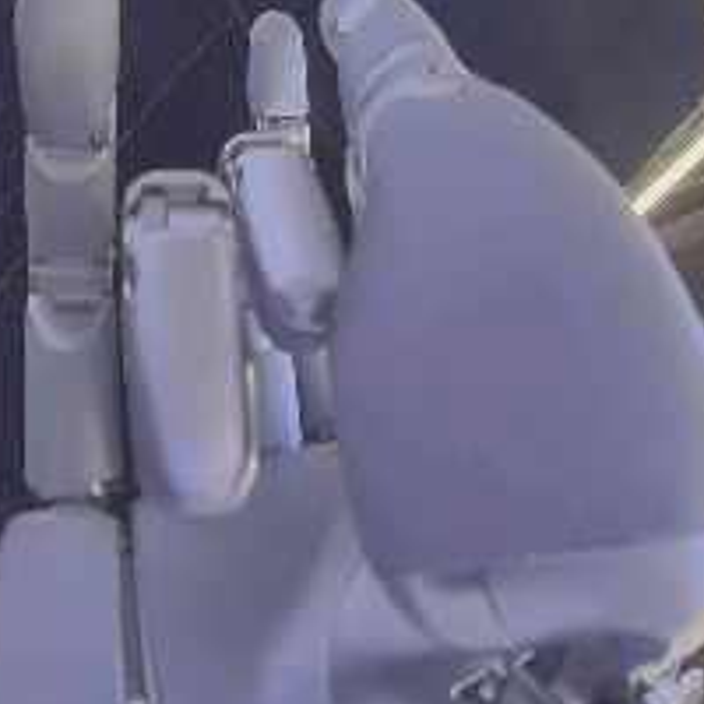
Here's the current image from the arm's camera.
Input: Report the depth value at the spot at pixel <617, 110>. Reply in plain English.
Output: Somewhere near 101.3 centimeters.
Input: Report the depth value at the spot at pixel <621, 107>. Reply in plain English.
Output: Somewhere near 100.8 centimeters.
Input: Report the depth value at the spot at pixel <170, 5>. Reply in plain English.
Output: Somewhere near 80.4 centimeters.
Input: Report the depth value at the spot at pixel <677, 12>. Reply in plain English.
Output: Somewhere near 85.3 centimeters.
Input: Report the depth value at the spot at pixel <8, 311>. Reply in plain English.
Output: Somewhere near 66.8 centimeters.
Input: Report the depth value at the spot at pixel <124, 153>. Reply in plain English.
Output: Somewhere near 75.8 centimeters.
Input: Determine whether the spot at pixel <469, 15> is positioned at a distance of less than 40 centimeters from the camera. Yes or no?
Output: No
Input: Could you tell me how far apart the spot at pixel <621, 107> and the spot at pixel <617, 110> really are? Reply in plain English.
Output: The distance is about 1.2 centimeters.
